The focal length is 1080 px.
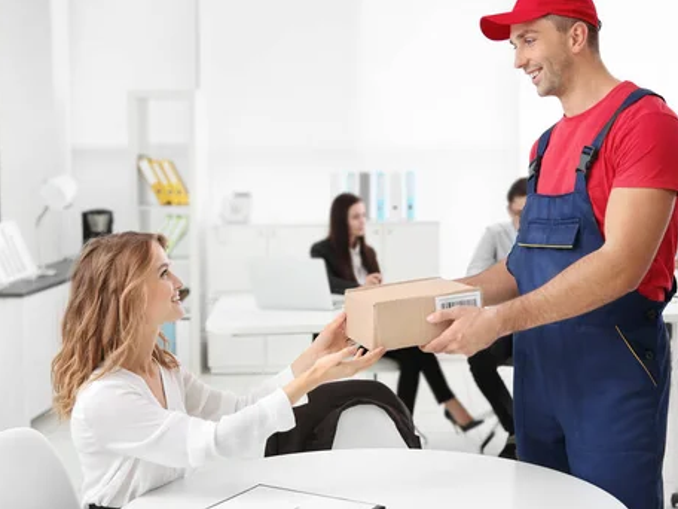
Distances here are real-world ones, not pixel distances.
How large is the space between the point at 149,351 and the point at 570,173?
105cm

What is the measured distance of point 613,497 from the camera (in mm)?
2168

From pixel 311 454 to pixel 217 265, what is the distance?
15.5ft

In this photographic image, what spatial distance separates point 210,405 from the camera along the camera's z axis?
273 cm

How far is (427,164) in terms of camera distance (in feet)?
25.0

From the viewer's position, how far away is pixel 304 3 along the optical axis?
24.4 feet

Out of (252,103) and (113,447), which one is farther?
(252,103)

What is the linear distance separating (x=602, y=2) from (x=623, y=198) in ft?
18.0

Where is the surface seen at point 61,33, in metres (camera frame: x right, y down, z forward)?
(-1.83, -1.46, 7.09)

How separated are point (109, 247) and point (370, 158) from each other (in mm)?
5214

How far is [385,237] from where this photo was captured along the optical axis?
23.4 ft

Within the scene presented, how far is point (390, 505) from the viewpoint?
6.95 ft

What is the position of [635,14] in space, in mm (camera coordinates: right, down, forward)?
(2030, -1643, 7357)

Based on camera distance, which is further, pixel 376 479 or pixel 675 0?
pixel 675 0

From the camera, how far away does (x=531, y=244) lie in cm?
251

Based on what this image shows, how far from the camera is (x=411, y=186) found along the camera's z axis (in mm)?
7207

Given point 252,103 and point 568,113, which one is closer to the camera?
point 568,113

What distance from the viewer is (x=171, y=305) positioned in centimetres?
255

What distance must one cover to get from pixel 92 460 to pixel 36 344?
3.32m

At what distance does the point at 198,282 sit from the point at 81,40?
6.36ft

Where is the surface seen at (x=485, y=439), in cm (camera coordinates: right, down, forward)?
(70, 89, 517)
